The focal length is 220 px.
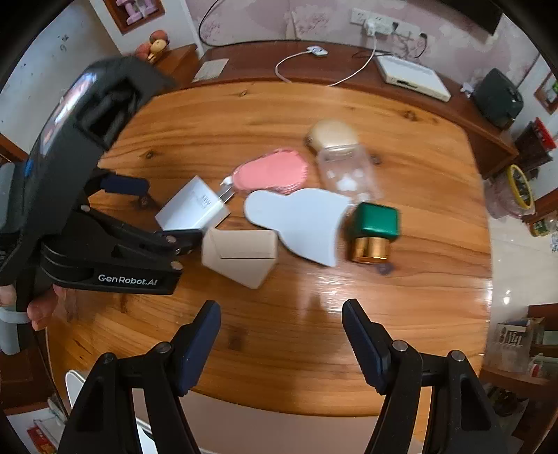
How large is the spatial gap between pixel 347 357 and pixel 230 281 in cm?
11.9

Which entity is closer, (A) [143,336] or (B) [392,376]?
(B) [392,376]

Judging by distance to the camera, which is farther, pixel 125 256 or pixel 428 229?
pixel 428 229

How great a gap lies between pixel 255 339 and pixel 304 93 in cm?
28.0

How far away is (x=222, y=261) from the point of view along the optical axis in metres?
0.157

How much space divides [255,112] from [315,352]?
0.256 meters

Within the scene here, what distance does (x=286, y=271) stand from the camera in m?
0.176

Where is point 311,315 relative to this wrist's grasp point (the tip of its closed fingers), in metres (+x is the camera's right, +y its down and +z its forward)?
(0.023, 0.019, 0.039)

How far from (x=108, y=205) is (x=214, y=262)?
187 millimetres

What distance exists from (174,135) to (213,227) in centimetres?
15.6

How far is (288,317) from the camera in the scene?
0.553 ft

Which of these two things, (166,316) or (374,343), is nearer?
(374,343)

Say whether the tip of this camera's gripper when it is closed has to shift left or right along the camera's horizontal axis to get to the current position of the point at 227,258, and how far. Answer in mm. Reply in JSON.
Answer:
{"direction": "left", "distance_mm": 42}

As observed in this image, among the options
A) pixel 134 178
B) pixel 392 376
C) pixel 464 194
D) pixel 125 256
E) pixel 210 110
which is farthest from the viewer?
pixel 210 110

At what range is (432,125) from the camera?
204 mm

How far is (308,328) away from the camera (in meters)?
0.166

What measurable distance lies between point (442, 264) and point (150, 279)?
23.8cm

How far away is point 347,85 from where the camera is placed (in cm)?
58.6

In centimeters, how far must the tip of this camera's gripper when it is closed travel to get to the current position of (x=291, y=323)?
4.6

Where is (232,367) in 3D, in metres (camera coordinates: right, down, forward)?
(-0.043, 0.104, 0.161)

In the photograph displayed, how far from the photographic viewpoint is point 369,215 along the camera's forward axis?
0.146m

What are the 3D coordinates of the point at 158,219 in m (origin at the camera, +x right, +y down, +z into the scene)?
(-0.108, -0.024, 0.165)

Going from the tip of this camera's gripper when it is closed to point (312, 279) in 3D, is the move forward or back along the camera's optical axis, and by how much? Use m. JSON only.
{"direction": "forward", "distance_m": 0.045}

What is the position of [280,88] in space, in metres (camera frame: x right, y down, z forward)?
(-0.002, -0.205, 0.224)

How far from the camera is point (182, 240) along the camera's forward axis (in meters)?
0.138

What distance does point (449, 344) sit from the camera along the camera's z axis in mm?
151

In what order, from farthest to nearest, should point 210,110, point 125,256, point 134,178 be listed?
point 210,110
point 134,178
point 125,256
